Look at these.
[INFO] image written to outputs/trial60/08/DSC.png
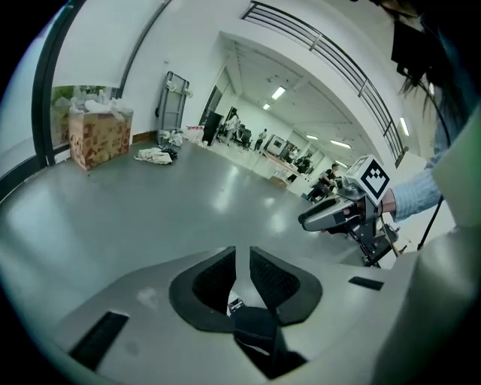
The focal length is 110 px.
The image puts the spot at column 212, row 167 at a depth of 177.9 centimeters.
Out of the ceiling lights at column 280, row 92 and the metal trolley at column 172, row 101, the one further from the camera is the ceiling lights.
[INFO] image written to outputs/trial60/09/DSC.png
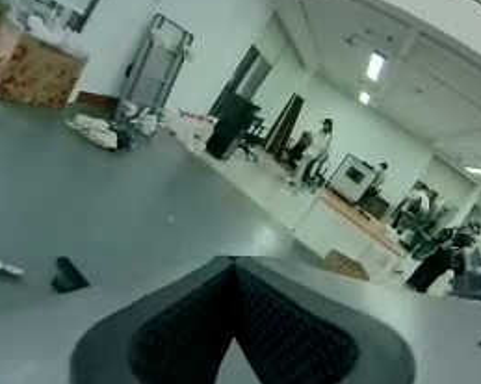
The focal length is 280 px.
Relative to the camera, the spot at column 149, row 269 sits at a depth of 128.2 centimeters.
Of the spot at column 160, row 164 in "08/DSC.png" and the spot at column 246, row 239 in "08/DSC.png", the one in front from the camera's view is the spot at column 246, row 239 in "08/DSC.png".
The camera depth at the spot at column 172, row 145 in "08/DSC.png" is 175.5 centimeters.
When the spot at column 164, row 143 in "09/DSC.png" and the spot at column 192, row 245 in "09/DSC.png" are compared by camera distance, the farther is the spot at column 164, row 143 in "09/DSC.png".
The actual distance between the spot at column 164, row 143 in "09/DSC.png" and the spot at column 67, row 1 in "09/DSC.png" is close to 170.2 centimeters.
